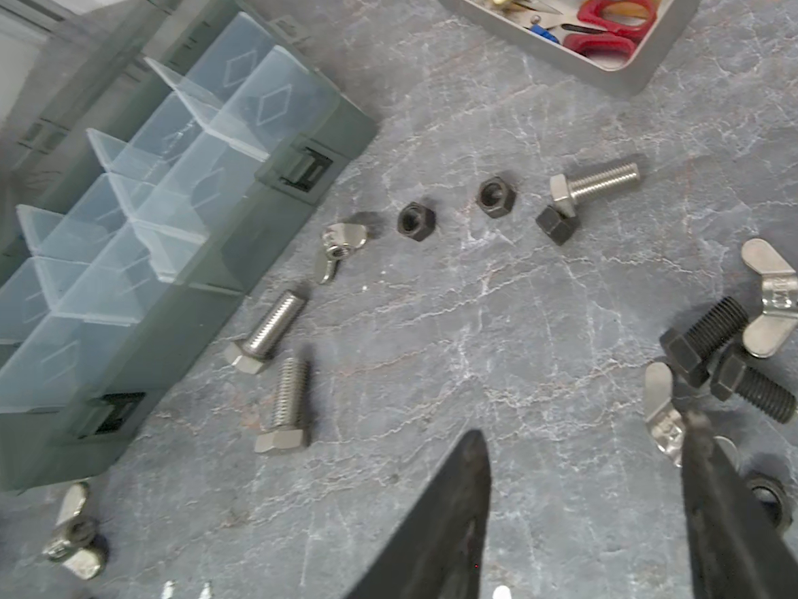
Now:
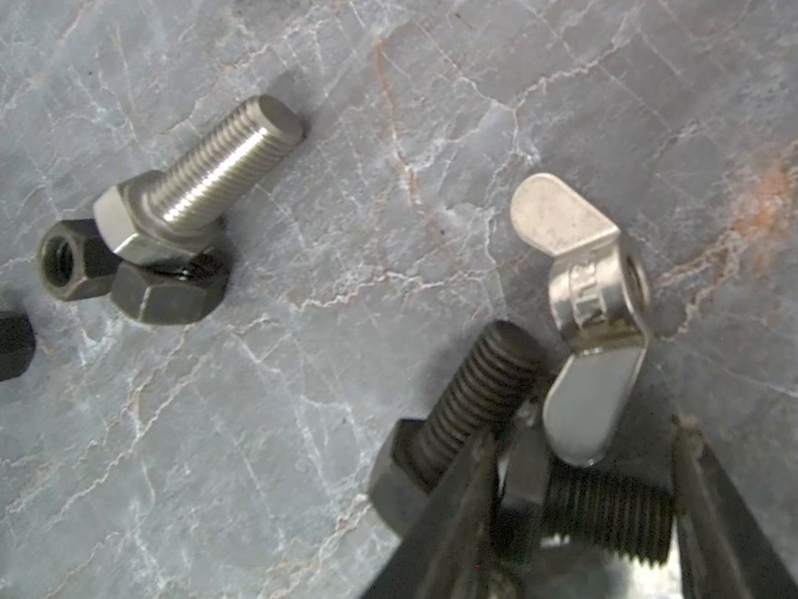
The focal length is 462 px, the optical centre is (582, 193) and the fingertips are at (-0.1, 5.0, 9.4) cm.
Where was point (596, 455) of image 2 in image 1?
[767, 354]
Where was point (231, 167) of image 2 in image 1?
[610, 184]
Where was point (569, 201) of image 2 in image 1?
[772, 254]
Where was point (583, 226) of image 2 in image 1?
[778, 265]
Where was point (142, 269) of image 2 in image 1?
[558, 212]
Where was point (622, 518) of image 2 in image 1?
[768, 399]
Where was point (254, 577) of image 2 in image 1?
[530, 386]
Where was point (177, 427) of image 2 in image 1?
[510, 296]
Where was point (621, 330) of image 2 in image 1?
[793, 308]
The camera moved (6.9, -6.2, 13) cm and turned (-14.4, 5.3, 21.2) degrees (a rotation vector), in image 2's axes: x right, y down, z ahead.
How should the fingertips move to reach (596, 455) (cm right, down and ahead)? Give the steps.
Same point in image 1: (767, 354)
Lens distortion: small
With the camera's turn undone = (767, 354) rotated by (14.4, -5.3, -21.2) degrees = (736, 167)
Parallax in y = 167 - 455 = -288 px
Pixels from centre = 167 - 193 = -26 px
Depth = (focal length · move down - pixels from centre · move ahead) / parallax = (462 · (-6.2) - (-26) · 13) / (-288) = (-2864.4 - (-338)) / (-288) = -2526.4 / (-288) = 8.8 cm
Right of the camera ≈ 0.3 cm
Down from the camera ≈ 4.7 cm
Offset = (right, down, depth) - fingertips = (0.3, 4.7, 8.8) - (-0.1, 5.0, 9.4) = (0.4, -0.3, -0.6) cm
Between the fingers? yes
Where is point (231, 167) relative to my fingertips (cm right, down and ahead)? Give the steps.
Same point in image 1: (610, 184)
Lens distortion: small
With the camera's turn undone = (610, 184) rotated by (14.4, -5.3, -21.2) degrees = (541, 65)
Parallax in x = 541 - 231 = 310 px
Pixels from centre = 541 - 582 = -41 px
Depth = (focal length · move right - pixels from centre · move ahead) / parallax = (462 · 6.9 - (-41) · 13) / 310 = (3187.8 - (-533)) / 310 = 3720.8 / 310 = 12.0 cm
Right of the camera = (x - centre x) · depth / focal length = (231 - 582) · 12.0 / 462 = -9.1 cm
Down from the camera = (y - centre y) · depth / focal length = (167 - 193) · 12.0 / 462 = -0.7 cm
Offset = (right, down, depth) - fingertips = (-9.1, -0.7, 12.0) - (-0.1, 5.0, 9.4) = (-9.0, -5.7, 2.6) cm
Between the fingers? no
